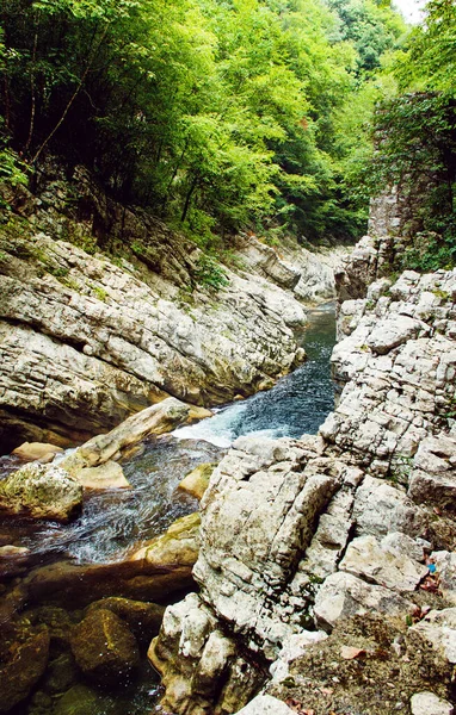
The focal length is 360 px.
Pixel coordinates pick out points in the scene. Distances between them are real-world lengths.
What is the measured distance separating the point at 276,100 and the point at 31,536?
27.8 meters

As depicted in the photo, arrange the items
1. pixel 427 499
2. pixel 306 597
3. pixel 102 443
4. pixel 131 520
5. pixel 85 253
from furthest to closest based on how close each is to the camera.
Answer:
pixel 85 253
pixel 102 443
pixel 131 520
pixel 427 499
pixel 306 597

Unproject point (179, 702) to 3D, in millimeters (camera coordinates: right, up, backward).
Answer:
(-651, -4656, -4797)

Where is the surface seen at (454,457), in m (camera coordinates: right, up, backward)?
(3.81, -1.68, -6.00)

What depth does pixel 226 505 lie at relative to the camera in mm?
5688

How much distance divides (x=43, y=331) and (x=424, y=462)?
36.8ft

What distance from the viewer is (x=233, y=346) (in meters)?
16.3

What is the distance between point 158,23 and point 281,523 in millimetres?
16667

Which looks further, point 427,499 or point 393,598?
point 427,499

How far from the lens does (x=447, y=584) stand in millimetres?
4109

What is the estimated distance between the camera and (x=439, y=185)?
48.1 feet

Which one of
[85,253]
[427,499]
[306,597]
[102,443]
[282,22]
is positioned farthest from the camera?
[282,22]

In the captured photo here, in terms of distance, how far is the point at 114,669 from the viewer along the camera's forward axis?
537cm

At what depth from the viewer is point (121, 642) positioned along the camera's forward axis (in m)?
5.58

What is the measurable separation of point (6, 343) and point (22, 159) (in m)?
7.16

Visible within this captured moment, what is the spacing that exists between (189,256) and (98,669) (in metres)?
16.5

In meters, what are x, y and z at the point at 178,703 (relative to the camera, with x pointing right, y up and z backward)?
(-0.67, -4.67, -4.80)

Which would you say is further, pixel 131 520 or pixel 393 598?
pixel 131 520

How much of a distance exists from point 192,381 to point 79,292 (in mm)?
5389

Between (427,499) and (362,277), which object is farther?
(362,277)

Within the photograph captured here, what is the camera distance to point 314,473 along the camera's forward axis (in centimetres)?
613

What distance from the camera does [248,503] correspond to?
555 cm

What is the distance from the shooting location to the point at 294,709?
282 centimetres
